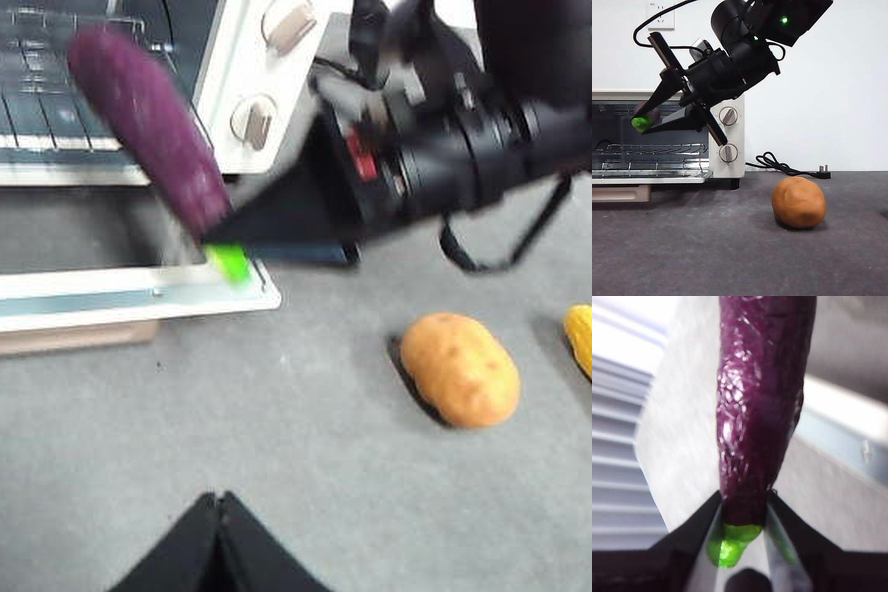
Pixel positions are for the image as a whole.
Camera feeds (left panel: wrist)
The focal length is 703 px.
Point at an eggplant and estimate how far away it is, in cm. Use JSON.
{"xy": [151, 126], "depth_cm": 36.7}
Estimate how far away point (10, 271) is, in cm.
48.3
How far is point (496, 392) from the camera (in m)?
0.460
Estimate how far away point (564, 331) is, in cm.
60.3
